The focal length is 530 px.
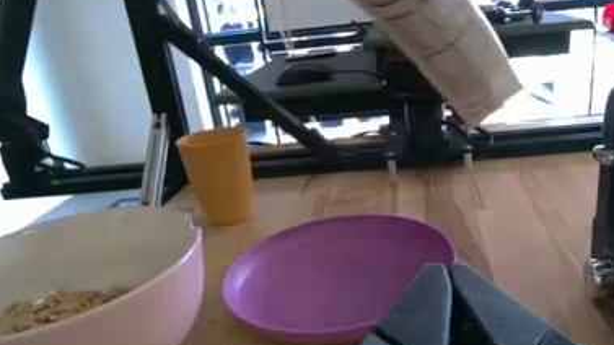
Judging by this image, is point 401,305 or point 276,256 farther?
point 276,256

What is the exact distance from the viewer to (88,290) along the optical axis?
463 millimetres

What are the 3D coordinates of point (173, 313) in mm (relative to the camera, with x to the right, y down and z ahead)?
(-84, 91, 353)

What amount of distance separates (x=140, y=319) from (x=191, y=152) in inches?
12.21

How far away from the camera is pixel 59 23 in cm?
327.8

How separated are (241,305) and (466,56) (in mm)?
258

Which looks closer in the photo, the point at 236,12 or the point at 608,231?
the point at 608,231

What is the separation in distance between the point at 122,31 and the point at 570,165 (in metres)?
3.053

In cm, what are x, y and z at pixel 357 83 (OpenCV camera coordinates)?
(10.8, -18.3, 110.1)

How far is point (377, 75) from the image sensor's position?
1133 millimetres

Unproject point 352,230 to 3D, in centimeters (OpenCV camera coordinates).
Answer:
(4.7, 5.8, 52.7)

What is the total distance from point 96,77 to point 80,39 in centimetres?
21.9

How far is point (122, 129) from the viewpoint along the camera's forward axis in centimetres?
347.6

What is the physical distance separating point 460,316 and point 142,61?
2.498ft

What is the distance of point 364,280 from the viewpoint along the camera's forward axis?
45.4 centimetres

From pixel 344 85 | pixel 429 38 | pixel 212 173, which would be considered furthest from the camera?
pixel 344 85

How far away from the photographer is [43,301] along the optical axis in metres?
0.443

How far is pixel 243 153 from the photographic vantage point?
64.1cm

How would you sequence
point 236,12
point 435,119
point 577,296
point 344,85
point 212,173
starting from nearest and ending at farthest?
point 577,296
point 212,173
point 435,119
point 344,85
point 236,12

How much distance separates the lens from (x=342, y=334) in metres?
0.359

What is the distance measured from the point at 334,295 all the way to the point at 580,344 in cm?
19.7

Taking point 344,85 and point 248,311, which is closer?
point 248,311

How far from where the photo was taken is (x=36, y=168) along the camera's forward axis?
0.881 metres
